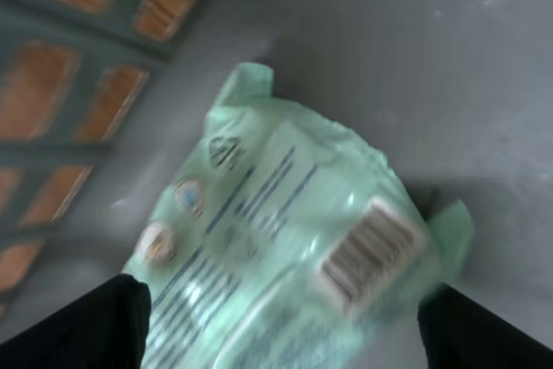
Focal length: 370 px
[INFO] Camera frame vertical offset sign from the gripper axis for the pale green pouch at column 289, row 246: up
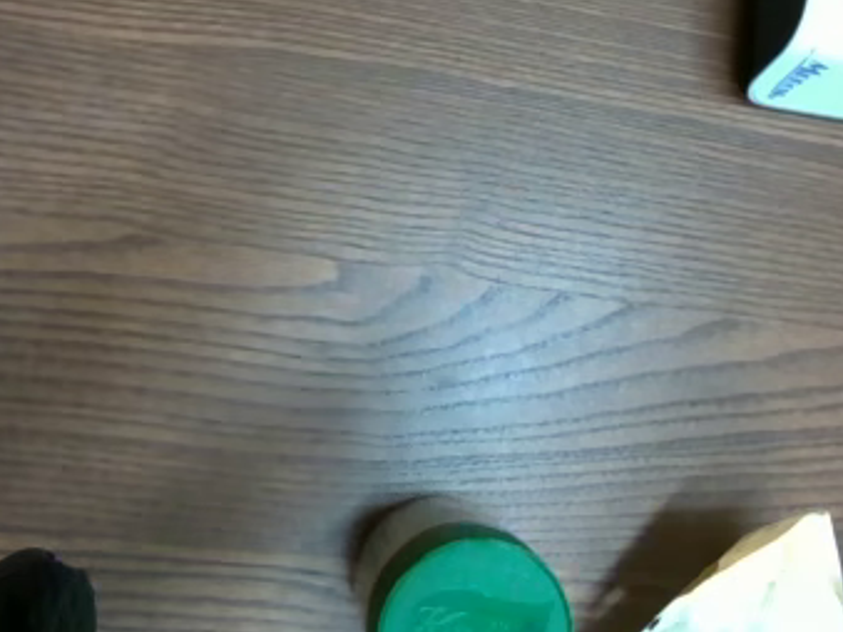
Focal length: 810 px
[INFO] Camera frame vertical offset sign from the gripper axis for the green-capped bottle at column 466, row 630: down
